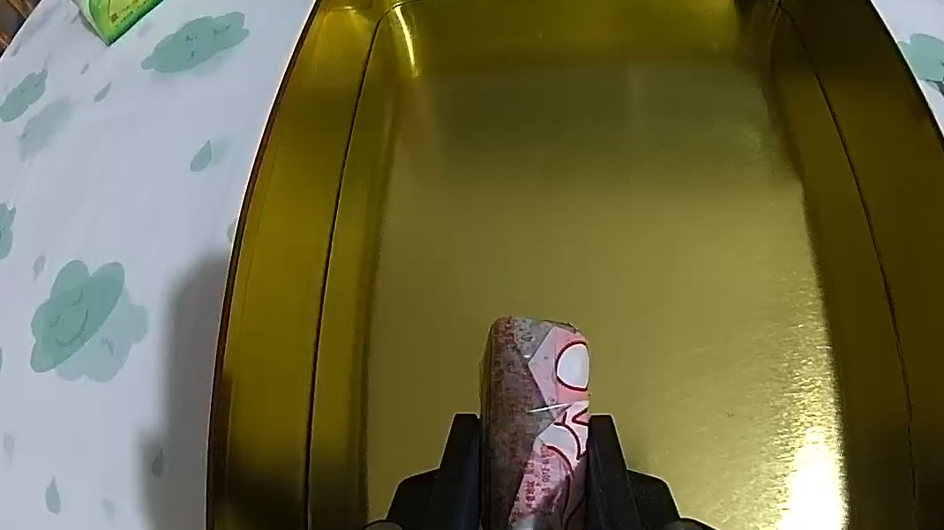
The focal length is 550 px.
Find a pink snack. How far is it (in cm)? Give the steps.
Location: (537, 444)
Edge pixels: (483, 441), (586, 441)
Span in the image = 586 - 483 = 103 px
Actual span ~ 2.1 cm
Distance = focal length * actual span / span in the image = 550 * 2.1 / 103 = 11.2 cm
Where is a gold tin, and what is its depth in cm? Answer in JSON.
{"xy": [943, 259], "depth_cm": 11.2}
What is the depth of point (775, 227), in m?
0.16
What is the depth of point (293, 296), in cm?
13.2
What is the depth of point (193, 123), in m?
0.19
